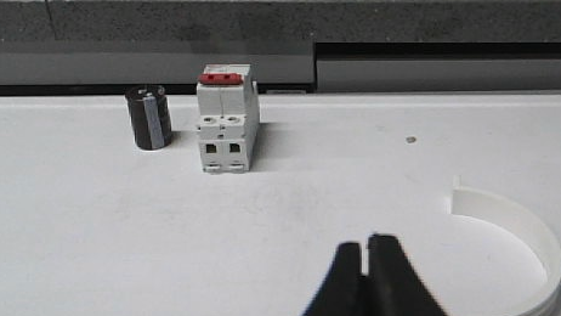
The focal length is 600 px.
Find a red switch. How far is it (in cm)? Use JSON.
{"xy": [226, 119], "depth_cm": 44.5}
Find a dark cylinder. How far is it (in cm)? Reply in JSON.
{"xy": [148, 118], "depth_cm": 48.1}
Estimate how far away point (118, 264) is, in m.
0.375
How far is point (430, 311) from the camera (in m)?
0.085
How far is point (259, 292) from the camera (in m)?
0.353
